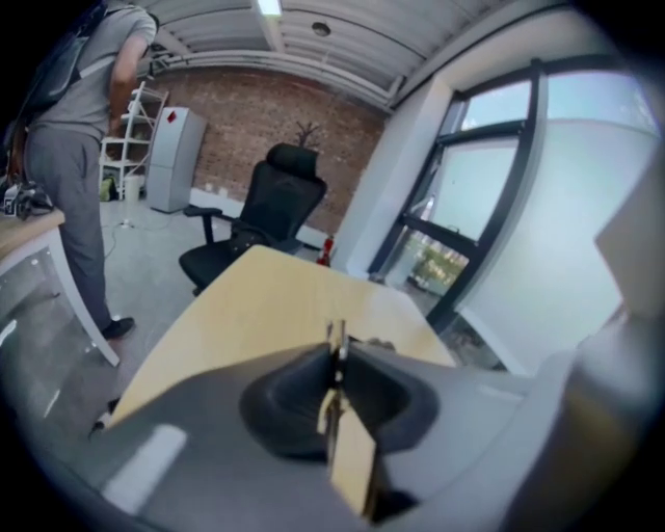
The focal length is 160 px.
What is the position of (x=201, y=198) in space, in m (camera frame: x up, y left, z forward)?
(1.191, 2.354, 2.154)

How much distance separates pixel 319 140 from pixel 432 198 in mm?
1903

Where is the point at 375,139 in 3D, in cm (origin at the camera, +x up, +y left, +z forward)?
(204.1, -66.6, 208.0)

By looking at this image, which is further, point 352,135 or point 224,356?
point 352,135

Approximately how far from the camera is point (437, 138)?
43.18 inches

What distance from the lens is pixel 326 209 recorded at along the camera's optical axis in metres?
2.547

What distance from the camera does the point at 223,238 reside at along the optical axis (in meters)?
1.943

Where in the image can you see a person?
(73, 136)

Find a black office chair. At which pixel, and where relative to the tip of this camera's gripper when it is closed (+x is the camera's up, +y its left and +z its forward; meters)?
(274, 204), offset (0.455, 0.392, 0.829)

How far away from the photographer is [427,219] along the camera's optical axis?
4.269ft

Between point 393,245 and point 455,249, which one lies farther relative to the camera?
point 393,245

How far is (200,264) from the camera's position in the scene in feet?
2.251

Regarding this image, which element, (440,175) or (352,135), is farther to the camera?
(352,135)

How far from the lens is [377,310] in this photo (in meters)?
0.447

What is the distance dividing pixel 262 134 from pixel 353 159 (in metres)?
1.509

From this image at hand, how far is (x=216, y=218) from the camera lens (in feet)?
7.611

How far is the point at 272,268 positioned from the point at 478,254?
0.917m

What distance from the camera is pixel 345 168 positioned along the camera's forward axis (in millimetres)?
2272

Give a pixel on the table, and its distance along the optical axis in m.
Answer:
(260,301), 0.300 m

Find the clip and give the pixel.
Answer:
(337, 344)

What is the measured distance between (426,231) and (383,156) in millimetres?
1195
